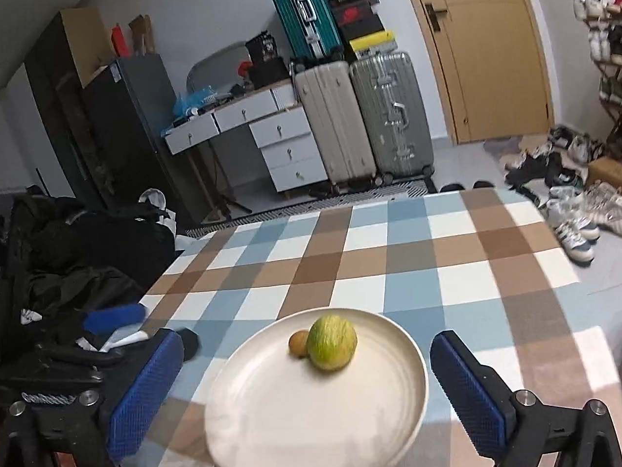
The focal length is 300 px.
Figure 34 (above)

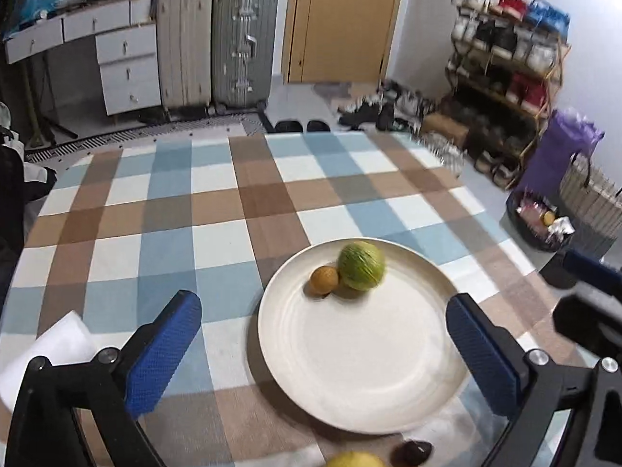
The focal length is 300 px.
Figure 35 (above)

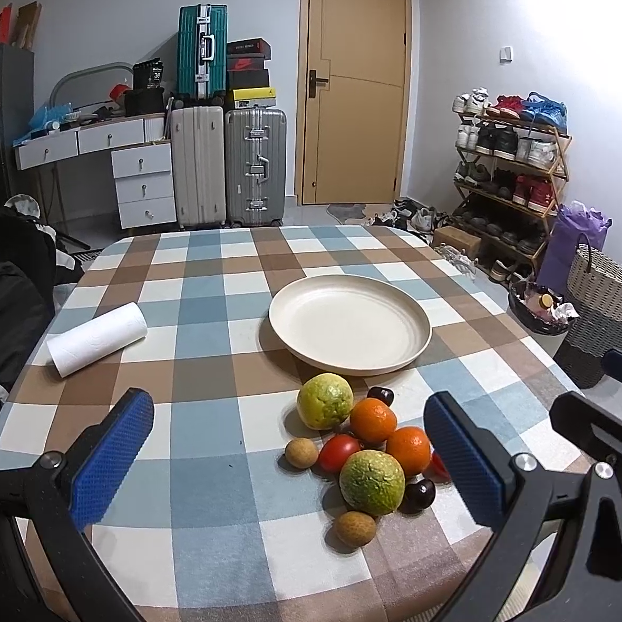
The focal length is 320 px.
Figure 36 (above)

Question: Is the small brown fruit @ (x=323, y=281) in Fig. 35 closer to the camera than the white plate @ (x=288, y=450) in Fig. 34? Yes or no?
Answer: no

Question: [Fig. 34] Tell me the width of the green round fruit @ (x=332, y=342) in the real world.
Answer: 0.045 metres

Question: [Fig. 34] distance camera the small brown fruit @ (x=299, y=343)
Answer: 0.285 metres

